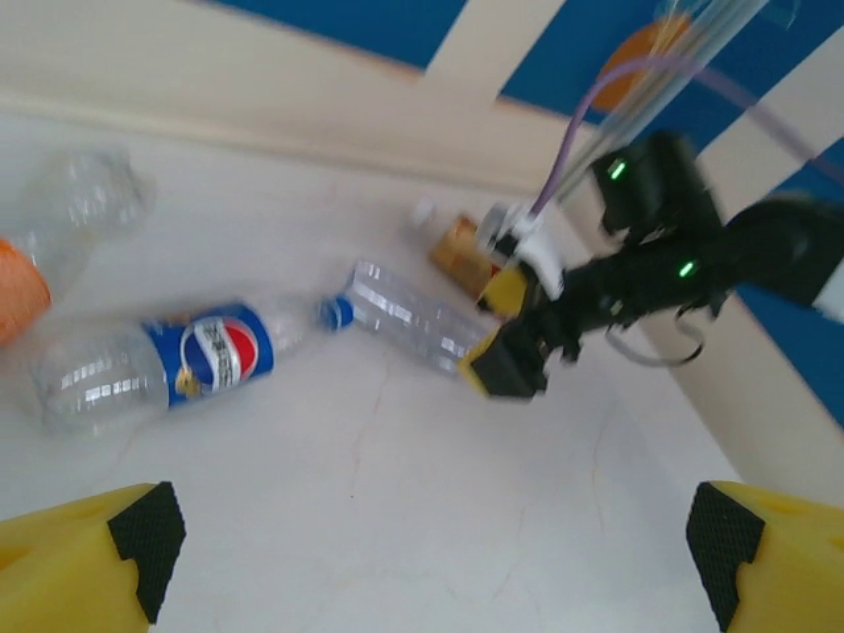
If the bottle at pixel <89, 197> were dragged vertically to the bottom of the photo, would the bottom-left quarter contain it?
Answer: yes
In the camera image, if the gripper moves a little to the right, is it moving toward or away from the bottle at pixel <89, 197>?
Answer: away from
